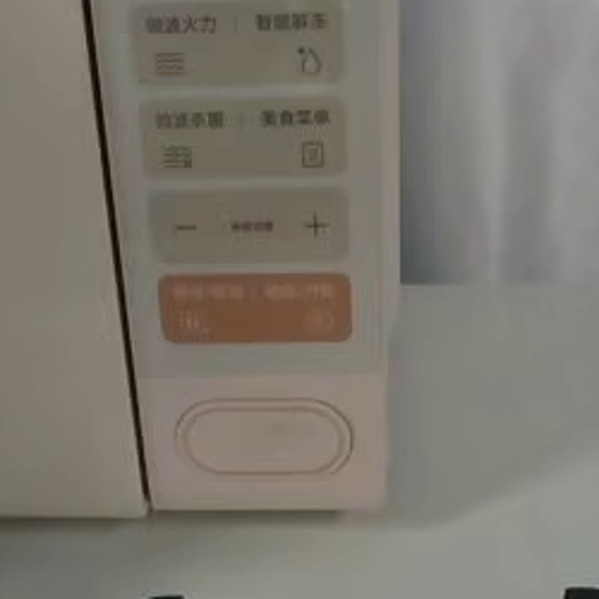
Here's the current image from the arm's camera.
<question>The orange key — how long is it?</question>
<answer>~5.8 cm.</answer>
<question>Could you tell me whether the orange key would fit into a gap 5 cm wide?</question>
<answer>Yes.</answer>
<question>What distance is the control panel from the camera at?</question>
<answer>~30.7 cm.</answer>
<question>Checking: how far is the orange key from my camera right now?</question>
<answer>~28.7 cm.</answer>
